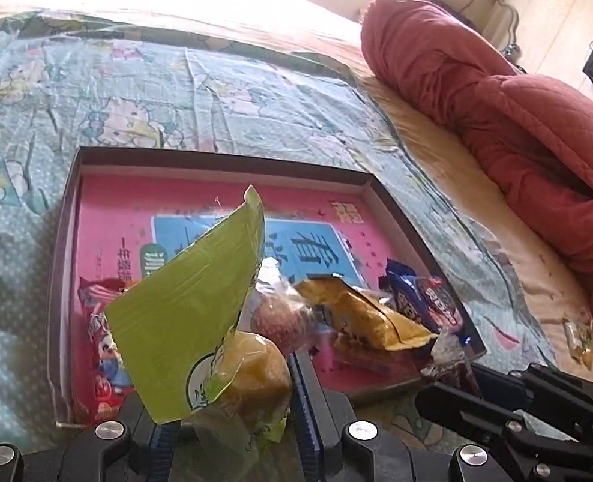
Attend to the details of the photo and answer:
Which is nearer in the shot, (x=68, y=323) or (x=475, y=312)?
(x=68, y=323)

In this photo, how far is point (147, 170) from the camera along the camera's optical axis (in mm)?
294

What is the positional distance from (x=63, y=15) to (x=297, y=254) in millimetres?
590

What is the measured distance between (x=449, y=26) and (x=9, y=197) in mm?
870

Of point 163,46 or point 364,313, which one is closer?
point 364,313

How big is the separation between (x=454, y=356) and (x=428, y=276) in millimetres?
174

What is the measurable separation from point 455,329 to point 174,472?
20.3 centimetres

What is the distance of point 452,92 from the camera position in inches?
29.45

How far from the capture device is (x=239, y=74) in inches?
21.19

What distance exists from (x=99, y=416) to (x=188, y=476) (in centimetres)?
6.6

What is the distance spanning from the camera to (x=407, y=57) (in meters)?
0.736

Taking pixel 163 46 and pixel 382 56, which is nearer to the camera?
pixel 163 46

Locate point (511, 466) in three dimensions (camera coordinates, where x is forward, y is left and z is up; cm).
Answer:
(10.8, -9.0, -8.5)

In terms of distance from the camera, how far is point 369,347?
0.232 metres

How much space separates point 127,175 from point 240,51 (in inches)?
17.08

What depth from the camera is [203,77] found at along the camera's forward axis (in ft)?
1.588

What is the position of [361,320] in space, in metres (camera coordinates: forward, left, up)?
(0.204, -0.037, -0.044)

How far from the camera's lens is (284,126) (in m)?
0.469

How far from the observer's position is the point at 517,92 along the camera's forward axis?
25.07 inches

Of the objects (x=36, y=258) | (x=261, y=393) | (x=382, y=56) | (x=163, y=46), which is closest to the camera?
(x=261, y=393)

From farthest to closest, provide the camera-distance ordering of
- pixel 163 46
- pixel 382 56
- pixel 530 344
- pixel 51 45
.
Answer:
pixel 382 56 > pixel 163 46 > pixel 51 45 > pixel 530 344

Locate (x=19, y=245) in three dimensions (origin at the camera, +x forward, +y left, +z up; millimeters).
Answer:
(199, 185, 0)

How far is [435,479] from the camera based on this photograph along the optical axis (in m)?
0.065
